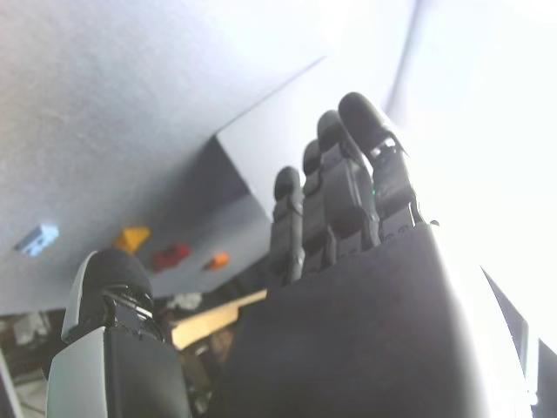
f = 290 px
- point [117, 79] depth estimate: 18.9 cm.
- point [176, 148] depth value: 27.6 cm.
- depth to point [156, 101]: 22.0 cm.
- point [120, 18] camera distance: 16.0 cm.
